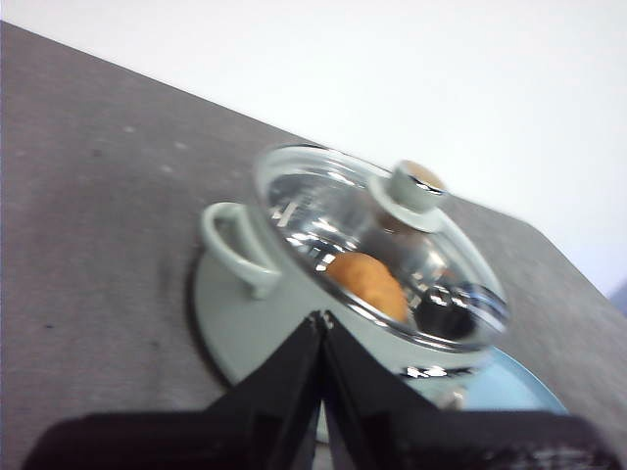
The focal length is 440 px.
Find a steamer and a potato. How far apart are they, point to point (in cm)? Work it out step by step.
Steamer: pixel (254, 323), depth ≈ 29.6 cm
Potato: pixel (368, 285), depth ≈ 35.2 cm
Gap in the image plane ≈ 8.5 cm
Depth gap = 35.2 − 29.6 = 5.6 cm
Total distance = √(gap in the image plane² + depth gap²) = √(8.5² + 5.6²) = 10.2 cm
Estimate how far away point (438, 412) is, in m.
0.057
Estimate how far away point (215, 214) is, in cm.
29.5
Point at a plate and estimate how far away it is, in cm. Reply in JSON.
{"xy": [519, 387], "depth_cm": 52.4}
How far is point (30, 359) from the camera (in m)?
0.286
